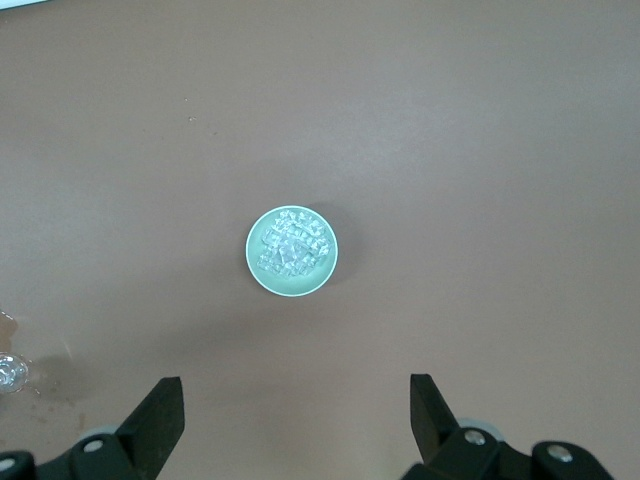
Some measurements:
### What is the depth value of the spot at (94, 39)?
0.574 metres.

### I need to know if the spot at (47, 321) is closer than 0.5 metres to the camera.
No.

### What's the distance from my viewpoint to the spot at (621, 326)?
0.635 metres.

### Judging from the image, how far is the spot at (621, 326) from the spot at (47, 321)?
0.945 metres.

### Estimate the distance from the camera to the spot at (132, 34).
0.573 metres.

